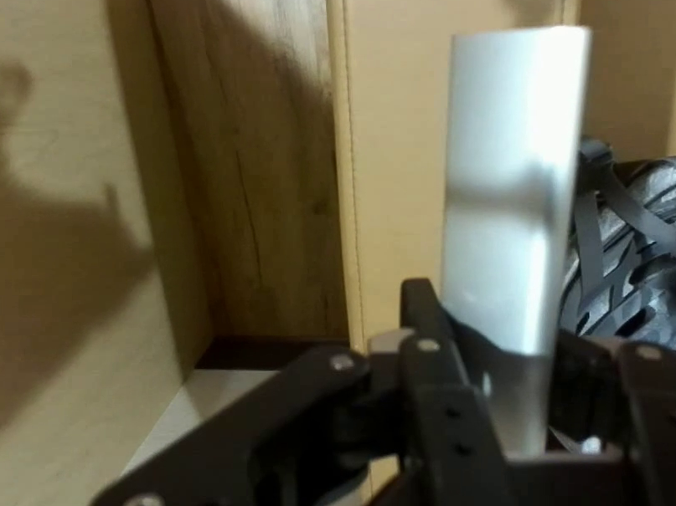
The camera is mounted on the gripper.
The surface at (382, 34) to the surface at (312, 404), how far (cm)? Roughly is fine.
23 centimeters

What's the depth of the surface at (382, 34) in this frame (cm)? Roughly is fine.
29 centimeters

hey which is further back, the surface at (238, 322) or the surface at (255, 408)
the surface at (238, 322)

What's the range from the camera to the surface at (312, 404) (cm)? Roughly is fine.
11 centimeters

What's the z-distance of the surface at (514, 232) from the camera (cm)? Roughly is fine.
13 centimeters

Camera distance of the surface at (56, 102) (cm)? Roughly is fine.
75 centimeters

The surface at (255, 408) and the surface at (514, 232): distance (cm)? Roughly is fine.
6 centimeters

